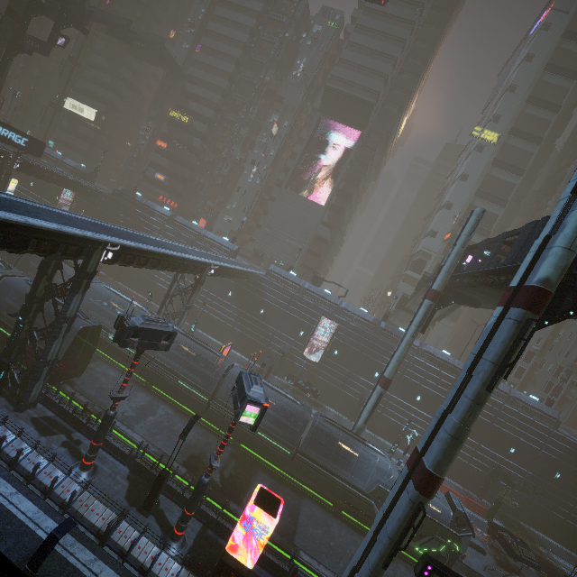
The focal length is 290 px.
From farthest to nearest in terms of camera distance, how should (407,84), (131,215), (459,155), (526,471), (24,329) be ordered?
(459,155), (407,84), (131,215), (526,471), (24,329)

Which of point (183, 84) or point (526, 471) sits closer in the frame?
point (526, 471)

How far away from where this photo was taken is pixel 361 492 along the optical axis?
22594mm

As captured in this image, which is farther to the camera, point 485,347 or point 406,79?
point 406,79

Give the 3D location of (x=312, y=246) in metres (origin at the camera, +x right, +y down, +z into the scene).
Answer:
(4.59, -8.05, 55.38)

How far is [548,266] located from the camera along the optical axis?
38.7 feet

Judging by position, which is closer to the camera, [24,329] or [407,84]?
[24,329]

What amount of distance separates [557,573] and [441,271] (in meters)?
32.8

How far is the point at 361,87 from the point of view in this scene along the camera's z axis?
48.1 meters

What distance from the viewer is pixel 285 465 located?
25.1m

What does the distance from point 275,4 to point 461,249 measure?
2388 inches

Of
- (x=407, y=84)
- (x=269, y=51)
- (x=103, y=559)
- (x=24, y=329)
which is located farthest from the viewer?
(x=269, y=51)

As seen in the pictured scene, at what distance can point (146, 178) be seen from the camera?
57938 mm

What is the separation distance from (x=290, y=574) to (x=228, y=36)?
7483 cm

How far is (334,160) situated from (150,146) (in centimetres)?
4160

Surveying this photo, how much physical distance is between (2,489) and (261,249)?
147 ft

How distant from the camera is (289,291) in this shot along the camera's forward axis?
41750 millimetres

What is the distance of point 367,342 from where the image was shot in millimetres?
39812

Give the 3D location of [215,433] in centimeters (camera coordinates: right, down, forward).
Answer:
(-658, 1296, 2584)

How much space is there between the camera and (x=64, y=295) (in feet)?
58.3

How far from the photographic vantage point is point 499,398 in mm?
36750

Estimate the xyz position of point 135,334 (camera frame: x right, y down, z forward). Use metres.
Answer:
(-7.59, 2.26, 14.32)

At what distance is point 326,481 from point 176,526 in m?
12.7
